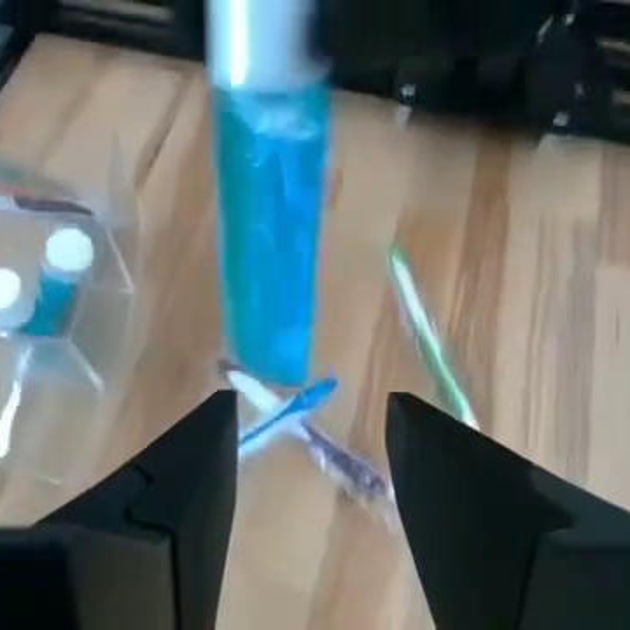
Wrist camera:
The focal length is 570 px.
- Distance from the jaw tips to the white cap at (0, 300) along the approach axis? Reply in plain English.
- The forward distance from the fingertips along the tool axis to the white cap at (0, 300) is 15.0 cm.
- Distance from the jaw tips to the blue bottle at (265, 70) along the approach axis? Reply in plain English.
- The forward distance from the fingertips along the tool axis to the blue bottle at (265, 70) is 1.2 cm.
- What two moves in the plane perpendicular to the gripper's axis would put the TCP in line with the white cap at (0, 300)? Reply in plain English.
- Aligning the claw with the white cap at (0, 300) in gripper coordinates takes 12.9 cm to the left and 2.8 cm down.
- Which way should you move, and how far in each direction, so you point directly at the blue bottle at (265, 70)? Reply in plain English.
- In the plane normal to the approach direction, the tool must move to align with the blue bottle at (265, 70) by 0.9 cm to the left and 6.1 cm up.
